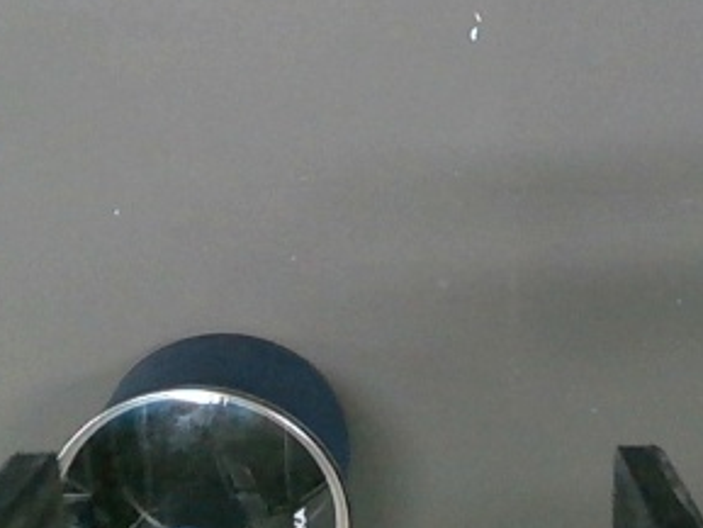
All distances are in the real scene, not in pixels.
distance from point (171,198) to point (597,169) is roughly 10.0 inches
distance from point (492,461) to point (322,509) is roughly 5.0 inches
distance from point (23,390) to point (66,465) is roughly 4.3 inches
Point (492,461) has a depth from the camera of 24.5 inches.
